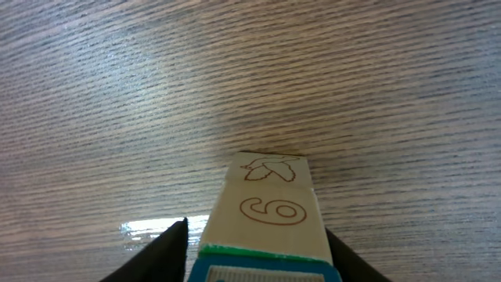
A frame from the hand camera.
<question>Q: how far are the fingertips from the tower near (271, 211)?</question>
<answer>2.2 centimeters</answer>
